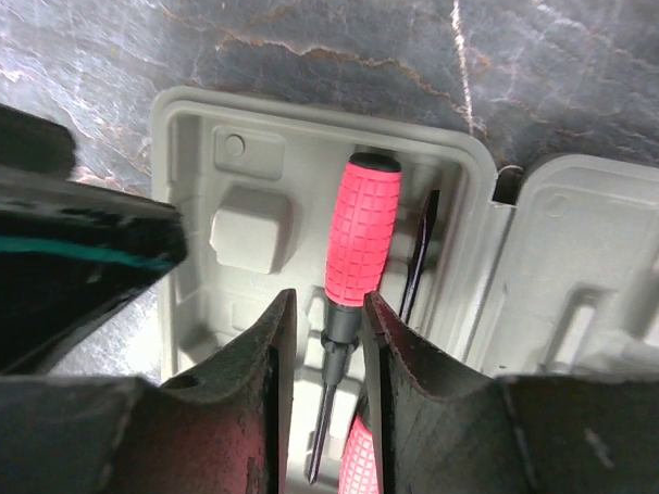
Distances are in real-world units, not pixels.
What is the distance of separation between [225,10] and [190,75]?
0.094 ft

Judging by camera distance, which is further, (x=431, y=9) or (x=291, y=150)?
(x=291, y=150)

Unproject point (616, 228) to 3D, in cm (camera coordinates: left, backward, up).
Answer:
(-10.4, -15.2, 0.7)

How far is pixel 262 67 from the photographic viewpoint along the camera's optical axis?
16.2cm

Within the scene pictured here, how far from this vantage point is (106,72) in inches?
7.05

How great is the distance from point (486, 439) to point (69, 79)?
213 millimetres

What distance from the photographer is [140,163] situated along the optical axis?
19.1cm

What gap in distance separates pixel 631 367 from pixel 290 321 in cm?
13.7

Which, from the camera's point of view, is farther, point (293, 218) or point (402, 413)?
point (293, 218)

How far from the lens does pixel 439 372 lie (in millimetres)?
78

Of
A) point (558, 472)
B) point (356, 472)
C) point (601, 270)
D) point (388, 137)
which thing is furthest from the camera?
point (356, 472)

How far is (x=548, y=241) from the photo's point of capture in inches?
6.27

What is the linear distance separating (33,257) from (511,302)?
0.160 meters

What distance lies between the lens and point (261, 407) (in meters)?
0.070

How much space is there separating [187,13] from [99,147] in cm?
7.4

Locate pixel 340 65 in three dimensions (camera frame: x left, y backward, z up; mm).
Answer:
(-4, -155, 66)

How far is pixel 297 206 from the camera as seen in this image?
175 mm

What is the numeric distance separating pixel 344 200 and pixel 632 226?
0.341ft

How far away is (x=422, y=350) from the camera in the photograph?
0.092 metres

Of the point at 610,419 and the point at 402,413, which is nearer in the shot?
the point at 610,419

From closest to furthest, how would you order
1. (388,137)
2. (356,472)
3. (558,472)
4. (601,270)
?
(558,472), (388,137), (601,270), (356,472)

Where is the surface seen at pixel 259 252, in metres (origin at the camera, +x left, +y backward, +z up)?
(0.028, -0.168, -0.002)

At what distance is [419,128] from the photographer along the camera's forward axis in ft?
0.438
